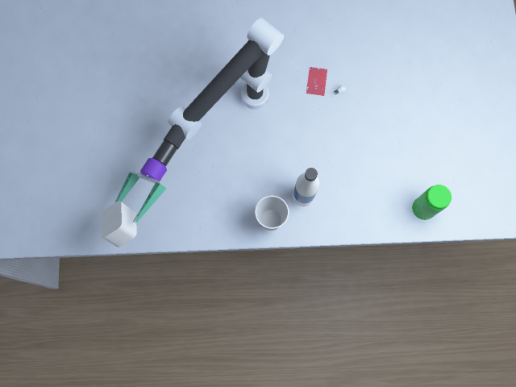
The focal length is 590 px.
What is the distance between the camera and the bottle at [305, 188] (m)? 1.48 meters
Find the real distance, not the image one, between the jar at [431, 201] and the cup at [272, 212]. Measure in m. 0.43 meters
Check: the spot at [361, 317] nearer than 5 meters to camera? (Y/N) Y
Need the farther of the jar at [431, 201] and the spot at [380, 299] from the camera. the spot at [380, 299]
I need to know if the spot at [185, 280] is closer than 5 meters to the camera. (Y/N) Y
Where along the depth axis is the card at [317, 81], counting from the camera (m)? 1.73 meters
